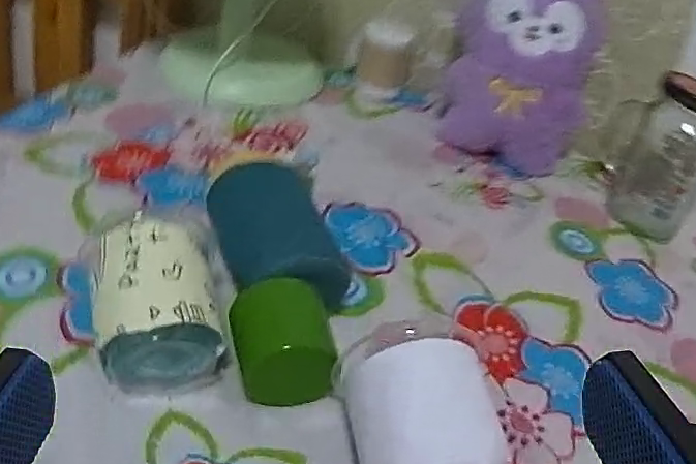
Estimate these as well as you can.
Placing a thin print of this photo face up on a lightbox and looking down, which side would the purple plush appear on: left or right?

Right.

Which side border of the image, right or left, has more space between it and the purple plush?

Left.

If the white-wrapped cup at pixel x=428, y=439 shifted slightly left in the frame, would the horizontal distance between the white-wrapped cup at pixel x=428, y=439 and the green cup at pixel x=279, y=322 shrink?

Yes.

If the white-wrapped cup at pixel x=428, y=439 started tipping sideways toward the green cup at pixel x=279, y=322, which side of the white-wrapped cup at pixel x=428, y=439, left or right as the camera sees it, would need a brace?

Left.

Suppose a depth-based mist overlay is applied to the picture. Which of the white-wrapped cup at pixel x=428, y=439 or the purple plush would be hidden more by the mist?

The purple plush.

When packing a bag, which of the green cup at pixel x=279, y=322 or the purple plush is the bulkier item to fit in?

The purple plush.

